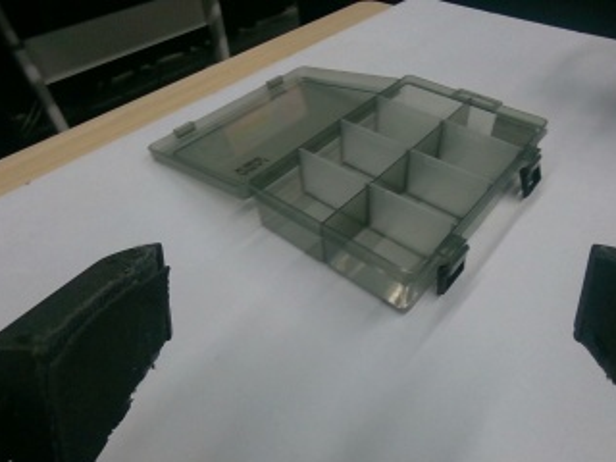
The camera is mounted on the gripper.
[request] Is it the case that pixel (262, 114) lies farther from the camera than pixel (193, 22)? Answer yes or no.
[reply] no
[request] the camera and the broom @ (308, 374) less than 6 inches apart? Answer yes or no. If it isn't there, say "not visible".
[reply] not visible
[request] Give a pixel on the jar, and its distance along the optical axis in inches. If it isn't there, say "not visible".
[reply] not visible
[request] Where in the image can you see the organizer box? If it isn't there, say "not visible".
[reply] (380, 181)
